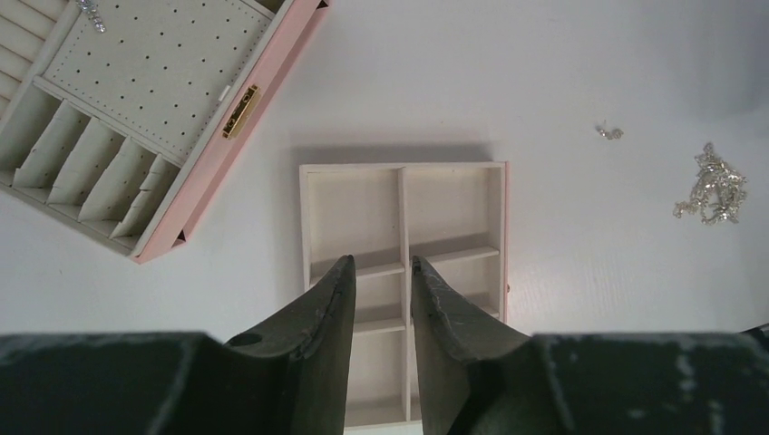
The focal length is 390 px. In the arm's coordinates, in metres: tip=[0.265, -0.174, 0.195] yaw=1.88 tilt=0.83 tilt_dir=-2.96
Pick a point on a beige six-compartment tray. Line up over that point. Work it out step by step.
Beige six-compartment tray: pixel (349, 213)
Where the gripper would land: (355, 226)
Offset right in the image ~ -0.005 m
Offset up in the image ~ 0.011 m
Image right, in the arm's axes = (cos(yaw), sin(yaw)) = (cos(1.88), sin(1.88)) = (-0.304, 0.953)
Image up, in the arm's axes = (-sin(yaw), cos(yaw)) = (-0.953, -0.304)
Move = offset right * image right + offset up * image up = -0.005 * (-0.304, 0.953) + 0.011 * (-0.953, -0.304) = (-0.009, -0.008) m
Target = tip + move = (0.265, -0.174) + (-0.009, -0.008) = (0.256, -0.182) m
Distance to move = sqrt((-0.009)**2 + (-0.008)**2) = 0.012 m
Lined up before moving (within 0.02 m)? 0.012 < 0.02, so yes
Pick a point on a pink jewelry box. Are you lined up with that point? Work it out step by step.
Pink jewelry box: pixel (227, 127)
Where the gripper would land: (355, 226)
Offset right in the image ~ -0.084 m
Offset up in the image ~ 0.070 m
Image right, in the arm's axes = (cos(yaw), sin(yaw)) = (cos(1.88), sin(1.88)) = (-0.304, 0.953)
Image up, in the arm's axes = (-sin(yaw), cos(yaw)) = (-0.953, -0.304)
Move = offset right * image right + offset up * image up = -0.084 * (-0.304, 0.953) + 0.070 * (-0.953, -0.304) = (-0.041, -0.101) m
Target = tip + move = (0.265, -0.174) + (-0.041, -0.101) = (0.224, -0.275) m
Distance to move = sqrt((-0.041)**2 + (-0.101)**2) = 0.109 m
Lined up (within 0.02 m)? 0.109 >= 0.02, so no
